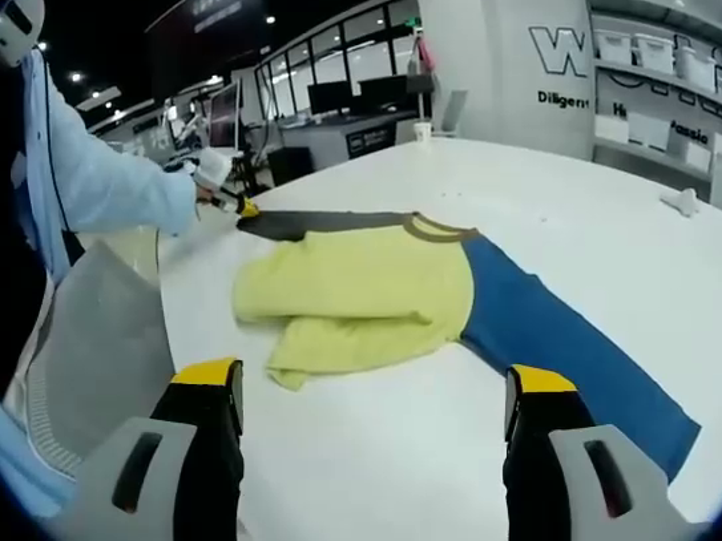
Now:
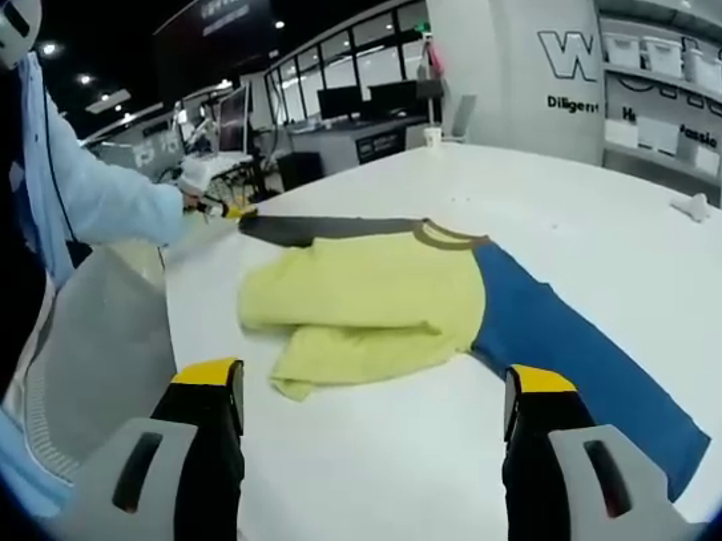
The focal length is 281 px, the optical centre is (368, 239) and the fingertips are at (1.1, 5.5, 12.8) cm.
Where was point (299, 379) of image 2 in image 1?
[294, 368]
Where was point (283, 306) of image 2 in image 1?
[278, 298]
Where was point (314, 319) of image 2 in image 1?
[308, 311]
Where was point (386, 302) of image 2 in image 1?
[377, 293]
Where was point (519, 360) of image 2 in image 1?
[514, 355]
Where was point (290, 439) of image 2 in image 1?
[287, 428]
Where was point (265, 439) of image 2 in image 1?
[263, 436]
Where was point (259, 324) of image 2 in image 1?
[254, 317]
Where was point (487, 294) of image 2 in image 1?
[476, 285]
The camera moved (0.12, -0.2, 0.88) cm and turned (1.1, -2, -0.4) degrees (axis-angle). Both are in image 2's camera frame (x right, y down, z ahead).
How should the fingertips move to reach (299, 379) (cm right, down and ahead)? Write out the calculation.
Match in image 1: (294, 368)
Lens distortion: too large to triangulate
Depth by eye ≈ 24.5 cm
Right of the camera ≈ -6.7 cm
Down from the camera ≈ 13.6 cm
Offset = (right, down, depth) - fingertips = (-6.7, 13.6, 24.5) - (1.1, 5.5, 12.8) = (-7.8, 8.1, 11.7) cm
Between the fingers? no
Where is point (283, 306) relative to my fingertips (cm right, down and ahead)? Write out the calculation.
Match in image 1: (278, 298)
Lens distortion: small
With the camera's turn undone = (278, 298) rotated by (-1.1, 2, 0.4) degrees = (288, 302)
Shift in x = 288 - 283 = 5 px, too small to triangulate
Depth by eye ≈ 31.5 cm
Right of the camera ≈ -10.0 cm
Down from the camera ≈ 7.9 cm
Offset = (right, down, depth) - fingertips = (-10.0, 7.9, 31.5) - (1.1, 5.5, 12.8) = (-11.1, 2.4, 18.7) cm
Between the fingers? no
